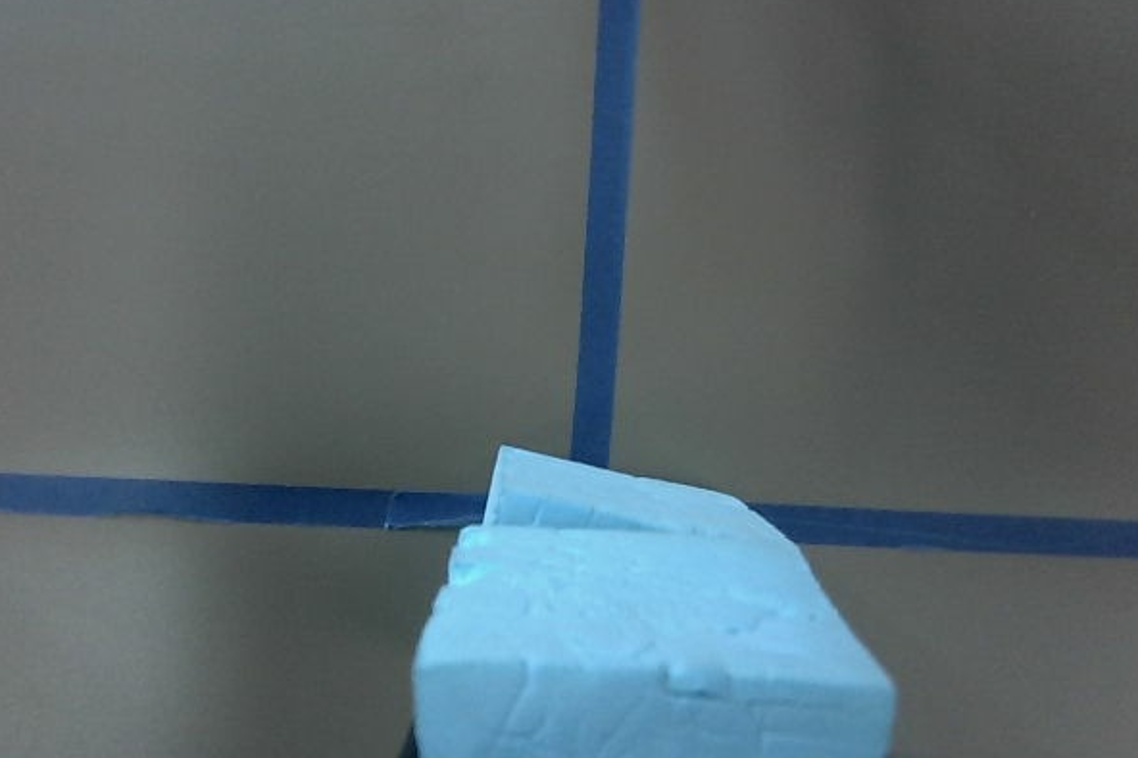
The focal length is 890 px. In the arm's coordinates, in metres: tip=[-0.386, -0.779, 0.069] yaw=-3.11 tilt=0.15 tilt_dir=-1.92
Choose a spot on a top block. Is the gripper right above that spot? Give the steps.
Top block: pixel (654, 697)
Spot straight below the gripper: (622, 712)
Gap right in the picture ≈ -0.001 m
Gap up in the picture ≈ 0.015 m
Picture right, in the arm's axes = (cos(yaw), sin(yaw)) = (cos(-3.11), sin(-3.11)) = (-1.000, -0.032)
Picture up, in the arm's axes = (-sin(yaw), cos(yaw)) = (0.032, -1.000)
Move = gap right × picture right + gap up × picture up = -0.001 × (-1.000, -0.032) + 0.015 × (0.032, -1.000) = (0.001, -0.015) m
New position = tip + move = (-0.386, -0.779) + (0.001, -0.015) = (-0.385, -0.794) m
Distance to move = √(0.001² + (-0.015)²) = 0.015 m
Lined up (within 0.02 m)? 0.015 < 0.02, so yes
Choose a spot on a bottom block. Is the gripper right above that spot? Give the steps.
Bottom block: pixel (604, 497)
Spot straight below the gripper: (622, 712)
Gap right in the picture ≈ 0.002 m
Gap up in the picture ≈ 0.035 m
Picture right, in the arm's axes = (cos(yaw), sin(yaw)) = (cos(-3.11), sin(-3.11)) = (-1.000, -0.032)
Picture up, in the arm's axes = (-sin(yaw), cos(yaw)) = (0.032, -1.000)
Move = gap right × picture right + gap up × picture up = 0.002 × (-1.000, -0.032) + 0.035 × (0.032, -1.000) = (-0.001, -0.035) m
New position = tip + move = (-0.386, -0.779) + (-0.001, -0.035) = (-0.387, -0.814) m
Distance to move = √((-0.001)² + (-0.035)²) = 0.035 m
Lined up (within 0.02 m)? 0.035 ≥ 0.02, so no
